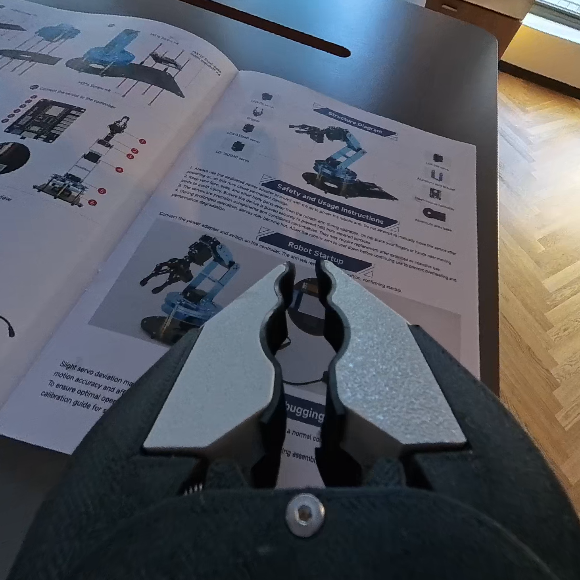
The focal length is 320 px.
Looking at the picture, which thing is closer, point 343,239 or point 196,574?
point 196,574

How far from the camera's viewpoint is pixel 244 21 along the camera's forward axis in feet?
1.042

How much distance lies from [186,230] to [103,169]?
58mm

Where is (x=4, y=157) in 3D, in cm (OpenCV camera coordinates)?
(-15.3, -7.2, 18.5)

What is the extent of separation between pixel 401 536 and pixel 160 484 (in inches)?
1.65

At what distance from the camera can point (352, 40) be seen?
12.76 inches

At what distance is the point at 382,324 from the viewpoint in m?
0.094

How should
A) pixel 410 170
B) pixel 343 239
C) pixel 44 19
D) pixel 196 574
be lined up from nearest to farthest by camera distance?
1. pixel 196 574
2. pixel 343 239
3. pixel 410 170
4. pixel 44 19

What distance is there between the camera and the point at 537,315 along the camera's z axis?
4.704 ft

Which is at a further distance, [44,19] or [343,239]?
[44,19]

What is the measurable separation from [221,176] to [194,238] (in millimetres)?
51

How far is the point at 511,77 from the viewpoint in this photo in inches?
98.87

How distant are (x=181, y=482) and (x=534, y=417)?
159.9 cm

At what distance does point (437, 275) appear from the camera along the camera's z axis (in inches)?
7.69

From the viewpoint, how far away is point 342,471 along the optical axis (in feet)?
0.455

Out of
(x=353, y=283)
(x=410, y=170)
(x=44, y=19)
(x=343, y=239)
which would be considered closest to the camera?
(x=353, y=283)

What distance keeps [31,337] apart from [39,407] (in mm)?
32

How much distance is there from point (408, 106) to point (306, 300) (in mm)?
220

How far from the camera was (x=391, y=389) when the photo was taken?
0.074 meters

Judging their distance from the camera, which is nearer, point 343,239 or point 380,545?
point 380,545

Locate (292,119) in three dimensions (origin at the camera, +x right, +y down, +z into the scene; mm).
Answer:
(4, -132, 248)

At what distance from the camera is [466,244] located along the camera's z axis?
21.1 centimetres

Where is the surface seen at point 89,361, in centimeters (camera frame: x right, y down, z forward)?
(-8.8, 3.2, 14.9)
